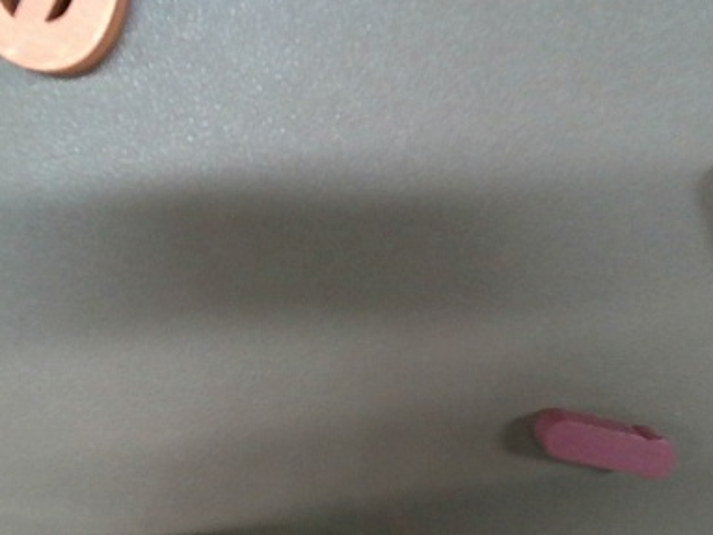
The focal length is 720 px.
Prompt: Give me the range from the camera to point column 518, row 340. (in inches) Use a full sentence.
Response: In this image, the depth of point column 518, row 340 is roughly 6 in.

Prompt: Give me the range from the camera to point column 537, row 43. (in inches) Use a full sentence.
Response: In this image, the depth of point column 537, row 43 is roughly 6 in.

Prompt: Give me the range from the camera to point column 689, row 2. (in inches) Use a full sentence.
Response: In this image, the depth of point column 689, row 2 is roughly 6 in.

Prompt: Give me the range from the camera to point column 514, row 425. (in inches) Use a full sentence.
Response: In this image, the depth of point column 514, row 425 is roughly 6 in.

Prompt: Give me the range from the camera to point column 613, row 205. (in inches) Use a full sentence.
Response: In this image, the depth of point column 613, row 205 is roughly 6 in.

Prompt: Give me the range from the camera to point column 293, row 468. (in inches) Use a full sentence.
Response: In this image, the depth of point column 293, row 468 is roughly 6 in.

